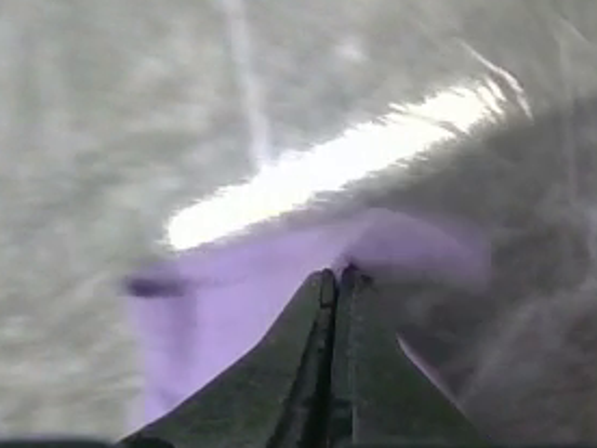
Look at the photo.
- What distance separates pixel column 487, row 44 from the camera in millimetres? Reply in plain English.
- Maybe 227 millimetres.
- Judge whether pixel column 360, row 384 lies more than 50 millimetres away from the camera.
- Yes.
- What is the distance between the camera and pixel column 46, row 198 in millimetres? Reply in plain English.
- It's 309 millimetres away.
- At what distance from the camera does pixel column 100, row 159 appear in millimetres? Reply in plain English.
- Its depth is about 295 millimetres.
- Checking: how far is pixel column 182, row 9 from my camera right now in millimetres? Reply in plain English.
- Maybe 266 millimetres.
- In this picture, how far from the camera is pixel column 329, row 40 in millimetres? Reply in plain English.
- 247 millimetres.
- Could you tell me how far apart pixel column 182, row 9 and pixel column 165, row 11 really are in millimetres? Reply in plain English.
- The distance is about 6 millimetres.
